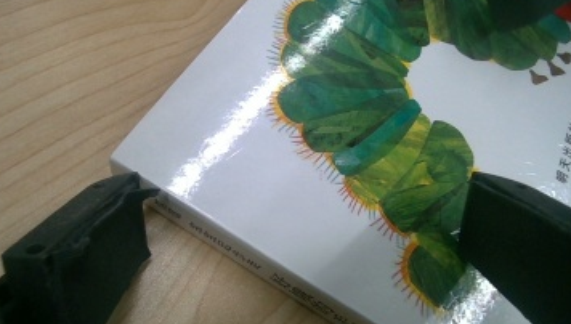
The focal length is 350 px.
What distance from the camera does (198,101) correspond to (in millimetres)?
94

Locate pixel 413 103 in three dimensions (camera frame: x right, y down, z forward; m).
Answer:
(0.038, -0.018, 0.108)

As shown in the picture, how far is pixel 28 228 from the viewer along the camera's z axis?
8.9cm

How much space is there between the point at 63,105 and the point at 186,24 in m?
0.064

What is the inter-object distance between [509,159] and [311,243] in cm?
6.9

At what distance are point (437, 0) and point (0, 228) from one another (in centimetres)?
15.9

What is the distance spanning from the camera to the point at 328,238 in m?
0.086

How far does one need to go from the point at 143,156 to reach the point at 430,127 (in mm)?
82

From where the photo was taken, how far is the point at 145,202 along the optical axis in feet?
0.332

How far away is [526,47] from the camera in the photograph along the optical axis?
0.439 ft

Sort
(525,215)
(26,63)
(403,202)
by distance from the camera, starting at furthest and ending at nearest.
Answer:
1. (26,63)
2. (403,202)
3. (525,215)

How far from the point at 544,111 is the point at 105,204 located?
136 millimetres

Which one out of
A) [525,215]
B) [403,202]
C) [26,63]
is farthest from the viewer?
[26,63]

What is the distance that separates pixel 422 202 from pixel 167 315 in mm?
74

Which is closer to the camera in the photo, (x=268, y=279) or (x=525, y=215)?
(x=525, y=215)

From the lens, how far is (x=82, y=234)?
0.059m

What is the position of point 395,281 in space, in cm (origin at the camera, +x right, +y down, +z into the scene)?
(2.7, 2.9, 8.6)

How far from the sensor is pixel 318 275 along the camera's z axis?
8.2 centimetres

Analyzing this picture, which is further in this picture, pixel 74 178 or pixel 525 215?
pixel 74 178

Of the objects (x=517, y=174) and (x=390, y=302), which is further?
(x=517, y=174)

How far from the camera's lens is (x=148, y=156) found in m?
0.085

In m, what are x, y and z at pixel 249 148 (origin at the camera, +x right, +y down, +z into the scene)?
(-0.010, -0.004, 0.092)

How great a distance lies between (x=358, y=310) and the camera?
0.270 feet
